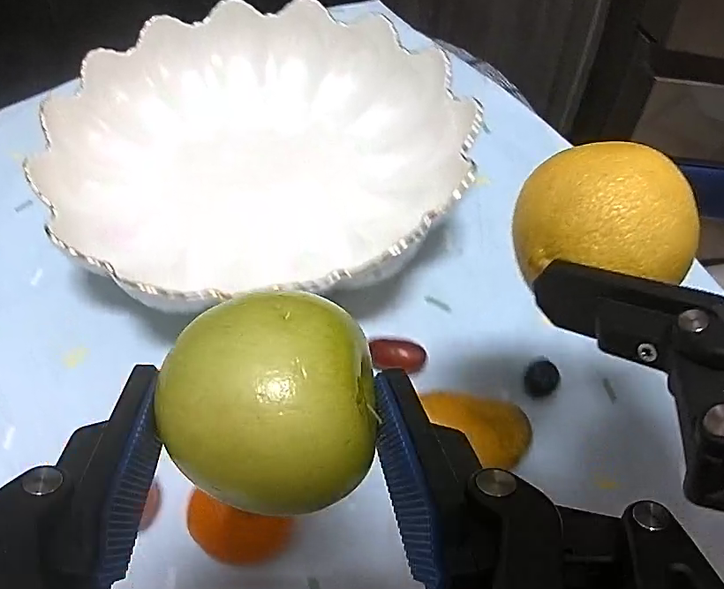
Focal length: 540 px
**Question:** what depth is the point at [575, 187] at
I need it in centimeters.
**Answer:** Looks like 13.3 cm.

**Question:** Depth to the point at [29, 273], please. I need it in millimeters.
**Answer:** The camera is 304 mm from the point at [29, 273].

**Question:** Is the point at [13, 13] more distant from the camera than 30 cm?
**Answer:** Yes

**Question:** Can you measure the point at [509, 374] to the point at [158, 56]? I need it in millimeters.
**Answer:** Estimated: 334 mm.

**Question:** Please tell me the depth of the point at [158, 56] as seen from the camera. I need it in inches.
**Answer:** Maybe 14.4 in.

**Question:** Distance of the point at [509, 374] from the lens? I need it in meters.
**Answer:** It's roughly 0.294 m from the lens.

